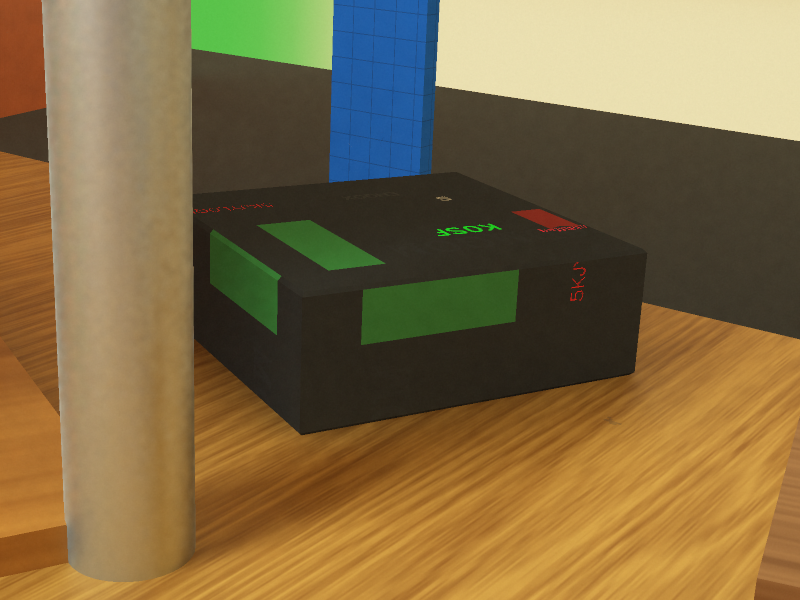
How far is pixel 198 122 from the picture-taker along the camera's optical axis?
4275 millimetres

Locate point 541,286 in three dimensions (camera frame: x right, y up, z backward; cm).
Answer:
(2.9, 0.3, -26.3)

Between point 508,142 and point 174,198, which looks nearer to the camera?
point 174,198

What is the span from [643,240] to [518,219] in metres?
2.88

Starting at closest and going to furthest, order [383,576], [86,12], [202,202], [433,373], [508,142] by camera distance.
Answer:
[86,12]
[383,576]
[433,373]
[202,202]
[508,142]

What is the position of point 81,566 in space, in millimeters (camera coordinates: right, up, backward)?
(-48, -40, -195)

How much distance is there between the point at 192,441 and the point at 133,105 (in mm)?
53

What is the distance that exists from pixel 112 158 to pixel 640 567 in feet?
0.34

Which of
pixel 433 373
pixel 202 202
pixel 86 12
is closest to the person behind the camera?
pixel 86 12

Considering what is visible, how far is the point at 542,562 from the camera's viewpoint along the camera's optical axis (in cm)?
20.5

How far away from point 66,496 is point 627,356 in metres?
0.13

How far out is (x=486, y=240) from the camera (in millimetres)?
275

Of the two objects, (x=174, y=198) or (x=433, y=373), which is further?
(x=433, y=373)

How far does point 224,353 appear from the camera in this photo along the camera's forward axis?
0.28m

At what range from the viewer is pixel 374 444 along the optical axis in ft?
0.80

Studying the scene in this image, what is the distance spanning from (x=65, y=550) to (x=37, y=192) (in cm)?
23.5

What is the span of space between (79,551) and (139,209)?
0.179 ft

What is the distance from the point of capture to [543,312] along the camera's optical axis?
265 millimetres

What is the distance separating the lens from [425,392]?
256mm

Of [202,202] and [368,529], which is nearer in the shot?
[368,529]

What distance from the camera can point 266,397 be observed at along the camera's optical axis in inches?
10.12

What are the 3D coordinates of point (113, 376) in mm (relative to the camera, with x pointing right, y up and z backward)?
(-40, -11, -183)

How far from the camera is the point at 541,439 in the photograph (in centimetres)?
24.9
